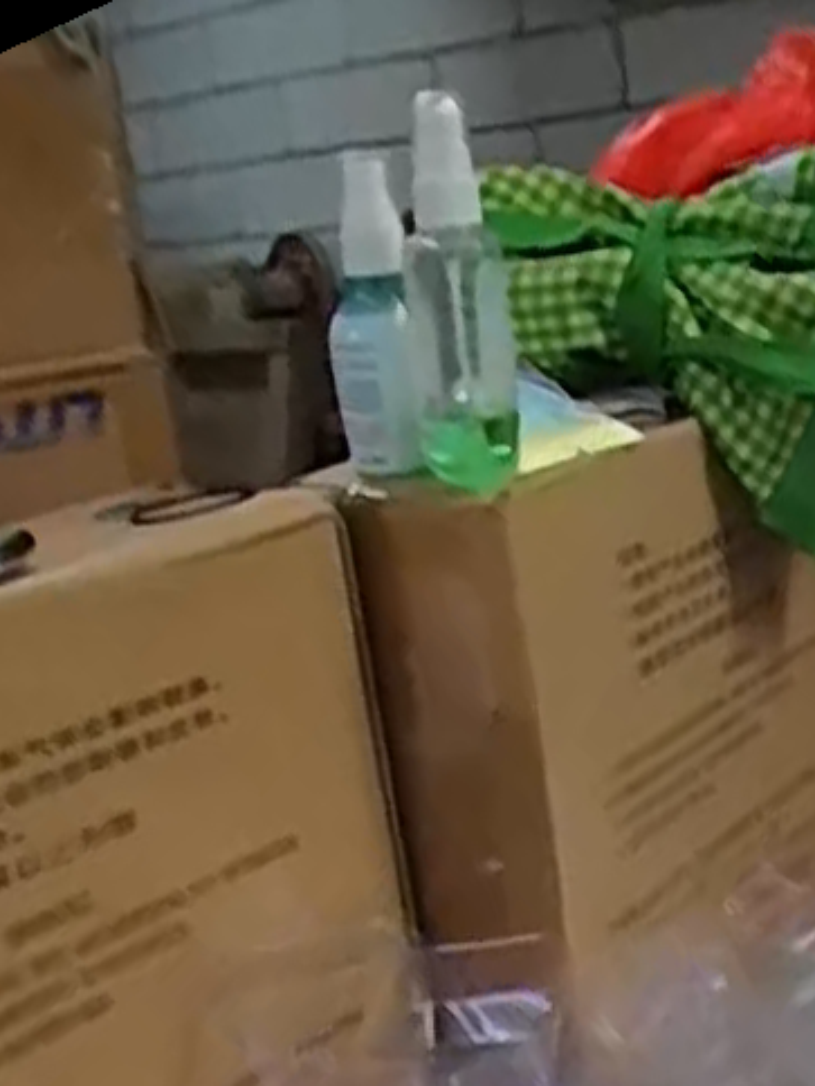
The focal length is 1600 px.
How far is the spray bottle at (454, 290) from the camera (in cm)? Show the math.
Edges: (441, 91), (475, 494)
True size: about 14.5 cm
Size in pixels = sqrt((475 - 441)^2 + (494 - 91)^2) = 404 px
Distance = focal length * true size / size in pixels = 1600 * 14.5 / 404 = 57.4 cm
